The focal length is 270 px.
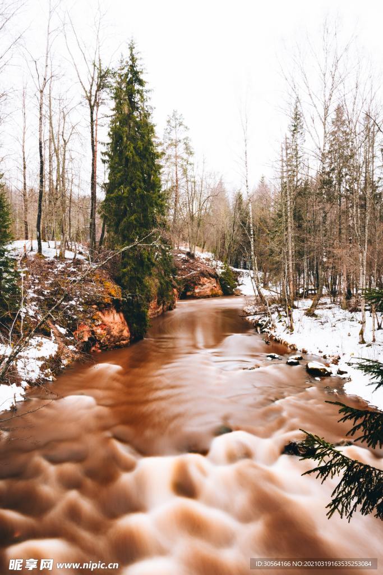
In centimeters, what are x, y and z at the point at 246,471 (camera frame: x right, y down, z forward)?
(98, 327, 474)

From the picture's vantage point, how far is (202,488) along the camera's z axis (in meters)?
4.40

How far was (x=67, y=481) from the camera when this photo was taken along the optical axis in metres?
4.41

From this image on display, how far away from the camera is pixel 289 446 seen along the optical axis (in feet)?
17.0

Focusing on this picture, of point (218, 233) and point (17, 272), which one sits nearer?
point (17, 272)

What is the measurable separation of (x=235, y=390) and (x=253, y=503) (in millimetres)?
3504

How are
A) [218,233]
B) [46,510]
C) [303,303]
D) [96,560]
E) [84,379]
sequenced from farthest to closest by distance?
[218,233] > [303,303] > [84,379] > [46,510] > [96,560]

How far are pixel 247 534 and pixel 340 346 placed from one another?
25.7 ft

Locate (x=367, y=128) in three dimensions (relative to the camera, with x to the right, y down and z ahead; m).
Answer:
(6.21, -5.60, 9.37)

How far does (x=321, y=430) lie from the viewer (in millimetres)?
5812

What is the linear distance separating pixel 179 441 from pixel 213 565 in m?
2.24

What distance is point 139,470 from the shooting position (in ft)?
15.5

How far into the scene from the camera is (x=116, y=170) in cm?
1234

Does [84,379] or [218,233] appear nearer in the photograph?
[84,379]

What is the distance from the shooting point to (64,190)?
59.3ft

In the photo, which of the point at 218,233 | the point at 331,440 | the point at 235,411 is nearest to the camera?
the point at 331,440

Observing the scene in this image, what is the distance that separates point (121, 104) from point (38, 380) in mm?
11839

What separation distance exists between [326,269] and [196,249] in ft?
101

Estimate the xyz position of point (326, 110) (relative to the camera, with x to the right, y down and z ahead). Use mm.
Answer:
(6145, -8019, 12086)

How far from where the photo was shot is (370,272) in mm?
12891

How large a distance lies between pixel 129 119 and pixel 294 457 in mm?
13688

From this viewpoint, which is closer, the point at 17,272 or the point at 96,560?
the point at 96,560

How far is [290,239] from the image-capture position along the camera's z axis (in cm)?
1275
